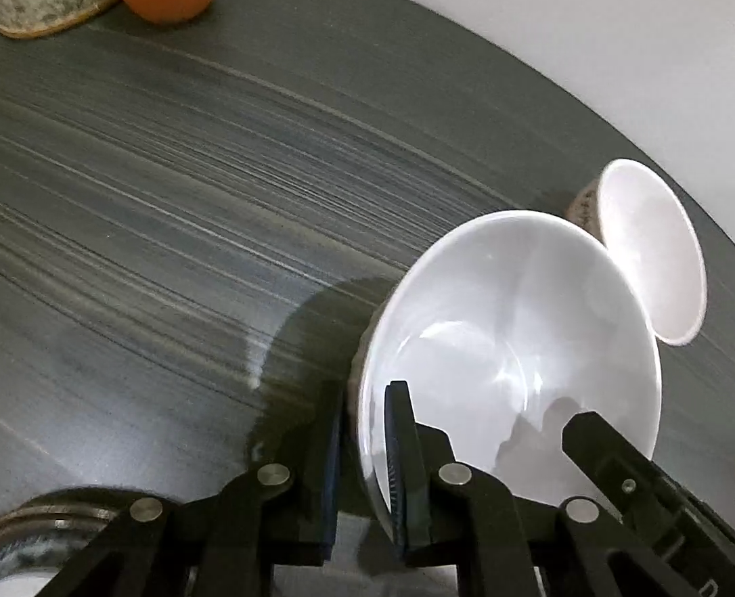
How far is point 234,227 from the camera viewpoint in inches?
7.51

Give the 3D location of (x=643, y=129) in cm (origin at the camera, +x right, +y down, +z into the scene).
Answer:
(25.4, -15.2, 29.8)

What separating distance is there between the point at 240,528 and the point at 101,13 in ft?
1.033

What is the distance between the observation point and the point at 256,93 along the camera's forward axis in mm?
211

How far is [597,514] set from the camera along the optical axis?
6.3 cm

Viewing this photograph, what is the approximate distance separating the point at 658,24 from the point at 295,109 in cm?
27.8

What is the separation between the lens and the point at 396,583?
0.172 metres

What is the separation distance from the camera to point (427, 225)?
0.220 meters

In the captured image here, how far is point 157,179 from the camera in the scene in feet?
0.606

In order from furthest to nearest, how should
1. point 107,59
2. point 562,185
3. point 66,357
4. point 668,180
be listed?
point 668,180 → point 562,185 → point 107,59 → point 66,357

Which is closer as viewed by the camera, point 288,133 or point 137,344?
point 137,344

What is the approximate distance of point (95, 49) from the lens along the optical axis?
18.8 centimetres

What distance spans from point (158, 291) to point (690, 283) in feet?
0.997

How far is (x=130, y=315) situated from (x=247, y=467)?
8.5 centimetres

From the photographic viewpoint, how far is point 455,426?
0.152 m

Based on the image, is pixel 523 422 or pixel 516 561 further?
pixel 523 422

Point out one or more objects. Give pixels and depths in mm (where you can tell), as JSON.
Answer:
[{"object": "white bowl", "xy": [504, 348], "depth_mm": 155}, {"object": "patterned bowl", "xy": [17, 565]}]

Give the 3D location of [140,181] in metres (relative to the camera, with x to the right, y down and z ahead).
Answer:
(-0.114, -0.058, 0.182)
